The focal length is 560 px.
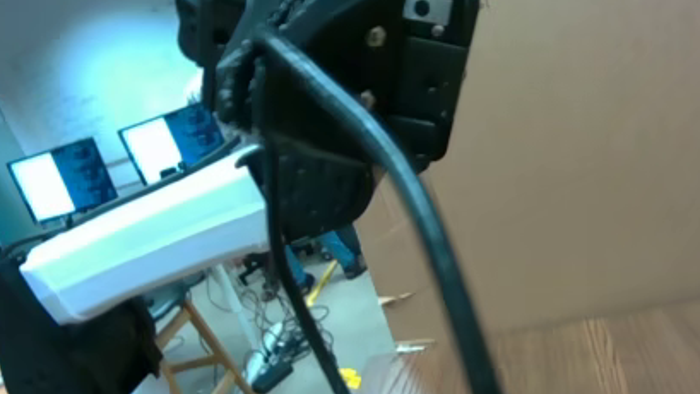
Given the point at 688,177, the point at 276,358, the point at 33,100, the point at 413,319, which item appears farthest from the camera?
the point at 33,100

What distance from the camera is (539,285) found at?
923mm

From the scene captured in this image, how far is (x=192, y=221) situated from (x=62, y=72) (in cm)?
411.8

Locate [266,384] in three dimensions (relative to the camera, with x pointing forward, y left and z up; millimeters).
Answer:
(2812, 426, -960)

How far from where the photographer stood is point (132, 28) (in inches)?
147.39

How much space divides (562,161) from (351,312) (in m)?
2.667

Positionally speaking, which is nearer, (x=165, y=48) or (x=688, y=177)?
(x=688, y=177)

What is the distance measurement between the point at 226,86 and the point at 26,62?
14.596 ft

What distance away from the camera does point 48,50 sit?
12.752ft

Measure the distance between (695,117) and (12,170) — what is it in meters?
3.629

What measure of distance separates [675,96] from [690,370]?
393mm

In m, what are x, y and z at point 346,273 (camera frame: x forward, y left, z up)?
(3.948, 0.019, -0.546)

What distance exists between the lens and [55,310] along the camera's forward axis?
1.215ft

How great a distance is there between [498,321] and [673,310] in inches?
11.19

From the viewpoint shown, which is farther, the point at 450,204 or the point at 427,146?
the point at 450,204

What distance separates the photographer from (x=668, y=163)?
82.0cm

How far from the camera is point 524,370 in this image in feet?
2.804

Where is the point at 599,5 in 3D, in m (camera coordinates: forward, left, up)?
(0.775, -0.351, 0.267)

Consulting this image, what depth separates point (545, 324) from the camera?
945mm

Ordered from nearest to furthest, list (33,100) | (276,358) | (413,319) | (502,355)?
(502,355)
(413,319)
(276,358)
(33,100)

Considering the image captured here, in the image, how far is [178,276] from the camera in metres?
0.352

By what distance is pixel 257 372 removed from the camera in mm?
2921
